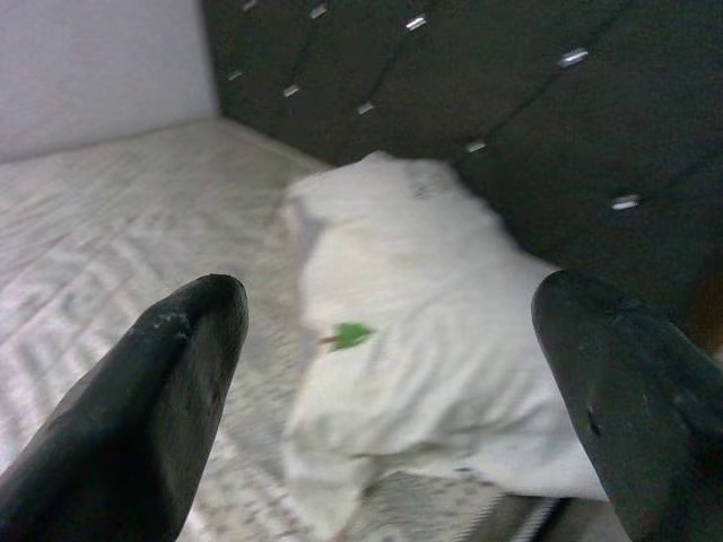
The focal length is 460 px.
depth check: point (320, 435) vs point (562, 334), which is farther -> point (320, 435)
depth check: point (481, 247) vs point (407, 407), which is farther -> point (481, 247)
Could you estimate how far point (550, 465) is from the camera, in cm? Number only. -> 46.4
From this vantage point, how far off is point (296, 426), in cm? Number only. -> 44.8
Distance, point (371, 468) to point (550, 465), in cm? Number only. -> 18.2
